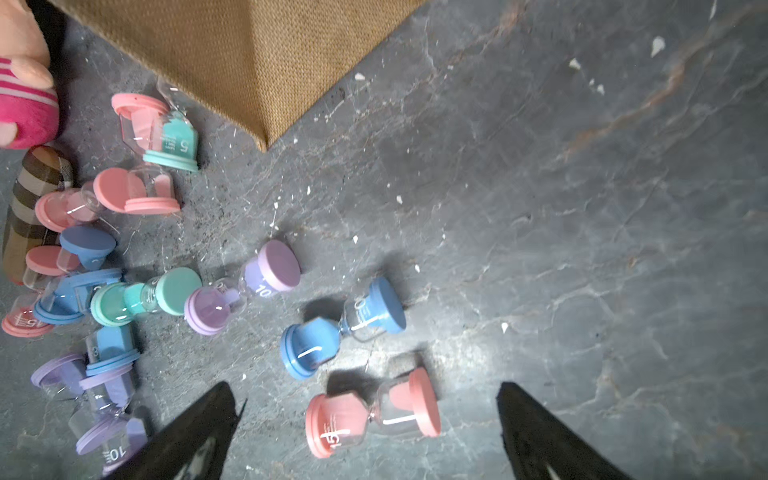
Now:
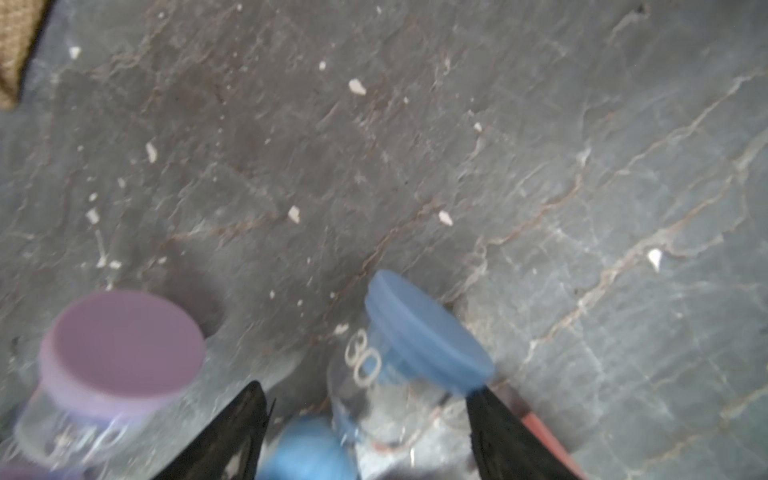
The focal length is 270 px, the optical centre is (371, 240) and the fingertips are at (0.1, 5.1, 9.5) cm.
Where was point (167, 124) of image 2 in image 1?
[319, 182]
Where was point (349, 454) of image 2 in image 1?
[340, 337]
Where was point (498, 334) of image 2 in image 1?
[422, 329]
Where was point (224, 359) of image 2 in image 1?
[304, 286]
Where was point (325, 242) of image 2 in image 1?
[363, 256]
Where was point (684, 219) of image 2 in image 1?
[523, 315]
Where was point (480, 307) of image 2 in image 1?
[418, 313]
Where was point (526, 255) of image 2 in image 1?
[446, 299]
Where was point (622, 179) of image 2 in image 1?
[499, 285]
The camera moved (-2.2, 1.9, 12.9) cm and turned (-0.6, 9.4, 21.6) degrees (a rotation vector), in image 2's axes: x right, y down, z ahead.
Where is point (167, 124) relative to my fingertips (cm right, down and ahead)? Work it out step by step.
In image 1: (319, 182)
Lens distortion: small
Corrected for the turn = (319, 182) rotated by (0.6, -9.4, -21.6) degrees = (252, 209)
Disparity in x = 252 - 167 = 85 px
Pixels from centre = 252 - 371 = -119 px
Depth = (focal length * move right - pixels from centre * move ahead) / disparity = (270 * (-2.2) - (-119) * 12.9) / 85 = (-594 - (-1535.1)) / 85 = 941.1 / 85 = 11.1 cm
Right of the camera ≈ -8.4 cm
Down from the camera ≈ -4.5 cm
Offset = (right, down, depth) - fingertips = (-8.4, -4.5, 11.1) - (0.1, 5.1, 9.5) = (-8.5, -9.6, 1.6) cm
Between the fingers? no
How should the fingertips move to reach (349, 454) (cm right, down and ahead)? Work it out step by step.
In image 1: (340, 337)
Lens distortion: small
Corrected for the turn = (340, 337) rotated by (0.6, -9.4, -21.6) degrees = (334, 349)
Disparity in y = 349 - 454 = -105 px
Pixels from centre = 349 - 240 = 109 px
Depth = (focal length * move down - pixels from centre * move ahead) / disparity = (270 * 1.9 - 109 * 12.9) / (-105) = (513 - 1406.1) / (-105) = -893.1 / (-105) = 8.5 cm
Right of the camera ≈ -0.7 cm
Down from the camera ≈ 6.3 cm
Offset = (right, down, depth) - fingertips = (-0.7, 6.3, 8.5) - (0.1, 5.1, 9.5) = (-0.8, 1.2, -1.0) cm
Between the fingers? yes
